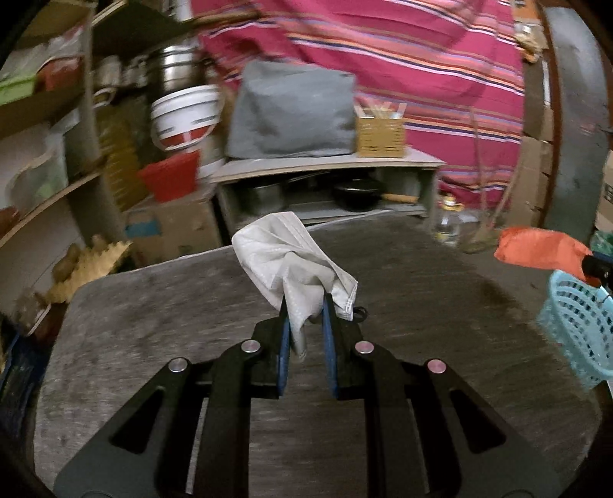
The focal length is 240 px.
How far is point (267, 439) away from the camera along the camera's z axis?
5.90 inches

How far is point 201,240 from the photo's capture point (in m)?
0.648

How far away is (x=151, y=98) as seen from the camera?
673mm

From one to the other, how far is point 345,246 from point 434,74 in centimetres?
111.1

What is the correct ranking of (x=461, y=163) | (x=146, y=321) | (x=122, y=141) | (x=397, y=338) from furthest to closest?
(x=461, y=163) → (x=122, y=141) → (x=146, y=321) → (x=397, y=338)

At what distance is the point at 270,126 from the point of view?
2.433 ft

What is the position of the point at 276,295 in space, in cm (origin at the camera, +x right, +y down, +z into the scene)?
(-1.7, 2.8, 12.9)

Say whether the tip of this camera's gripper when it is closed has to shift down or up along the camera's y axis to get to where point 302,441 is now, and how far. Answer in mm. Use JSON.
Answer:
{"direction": "down", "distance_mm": 130}

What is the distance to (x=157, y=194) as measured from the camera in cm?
65.5

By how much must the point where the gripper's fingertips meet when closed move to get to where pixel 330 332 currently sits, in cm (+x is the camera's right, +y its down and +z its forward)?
(1.0, -0.1, -4.3)

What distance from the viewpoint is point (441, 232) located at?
1012mm

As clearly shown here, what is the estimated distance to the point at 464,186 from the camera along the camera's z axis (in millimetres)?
1137

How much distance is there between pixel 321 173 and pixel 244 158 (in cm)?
30.7

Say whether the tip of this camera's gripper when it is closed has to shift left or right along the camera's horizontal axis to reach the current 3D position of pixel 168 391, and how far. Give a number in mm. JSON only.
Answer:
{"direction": "left", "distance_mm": 40}

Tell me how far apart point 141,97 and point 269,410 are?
116.7 cm

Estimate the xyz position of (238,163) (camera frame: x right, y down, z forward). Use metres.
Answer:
(-0.254, -0.304, 0.825)

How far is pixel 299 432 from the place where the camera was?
15.5cm

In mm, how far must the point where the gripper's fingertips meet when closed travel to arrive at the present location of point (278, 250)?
37

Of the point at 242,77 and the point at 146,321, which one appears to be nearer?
the point at 146,321

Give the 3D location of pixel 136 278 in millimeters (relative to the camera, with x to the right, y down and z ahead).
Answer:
(-302, 61, 339)

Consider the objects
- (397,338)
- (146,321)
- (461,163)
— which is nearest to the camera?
(397,338)

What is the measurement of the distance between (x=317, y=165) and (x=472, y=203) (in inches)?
43.75

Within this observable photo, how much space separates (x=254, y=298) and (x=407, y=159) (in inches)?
25.64

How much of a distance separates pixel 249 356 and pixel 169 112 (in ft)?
3.147

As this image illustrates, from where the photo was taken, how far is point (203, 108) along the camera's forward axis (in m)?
0.734

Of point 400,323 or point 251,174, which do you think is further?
point 251,174
